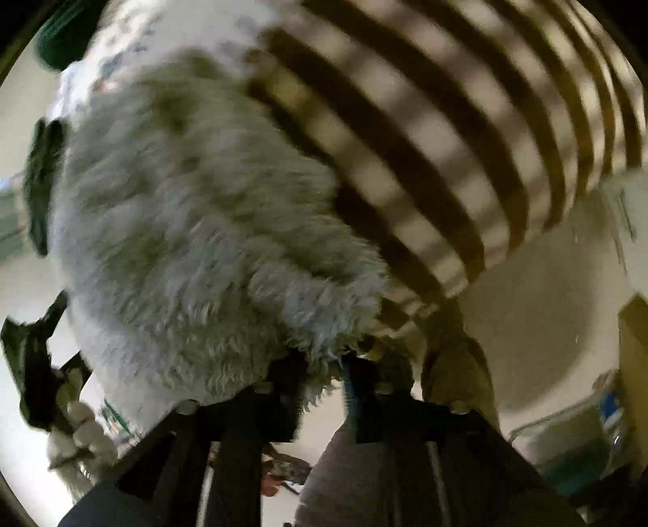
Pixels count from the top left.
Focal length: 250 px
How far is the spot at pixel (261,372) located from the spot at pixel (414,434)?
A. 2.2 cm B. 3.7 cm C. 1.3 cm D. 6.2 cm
D
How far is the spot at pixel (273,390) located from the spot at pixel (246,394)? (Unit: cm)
0.9 cm
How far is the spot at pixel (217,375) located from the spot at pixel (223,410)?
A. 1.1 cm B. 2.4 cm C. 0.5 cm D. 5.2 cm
B
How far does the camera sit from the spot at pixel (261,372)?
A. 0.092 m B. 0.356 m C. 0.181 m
A
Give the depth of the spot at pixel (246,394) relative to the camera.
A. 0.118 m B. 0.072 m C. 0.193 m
B
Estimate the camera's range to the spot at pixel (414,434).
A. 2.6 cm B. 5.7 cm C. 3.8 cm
B
